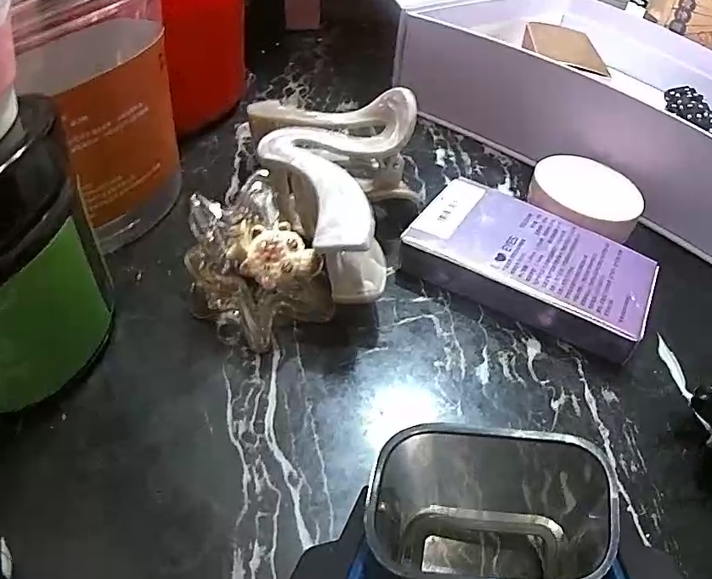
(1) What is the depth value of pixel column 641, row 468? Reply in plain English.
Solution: Pixel column 641, row 468 has a depth from the camera of 134 mm.
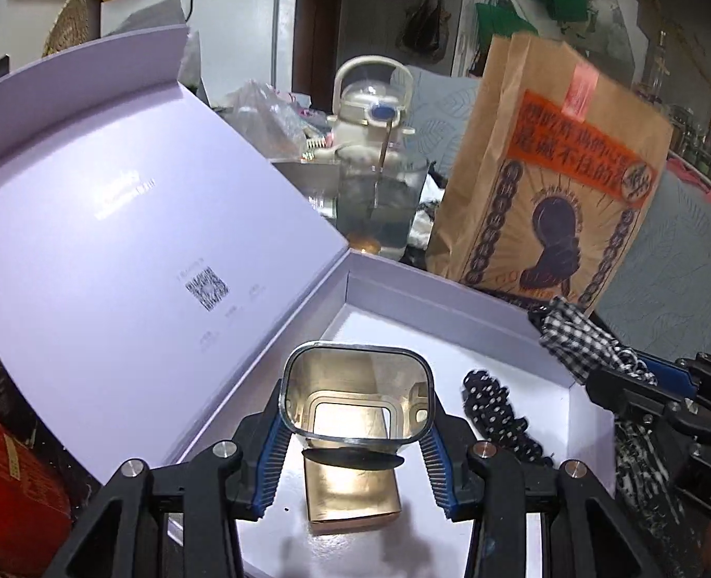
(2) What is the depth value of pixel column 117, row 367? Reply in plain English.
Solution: Pixel column 117, row 367 has a depth from the camera of 112 mm.
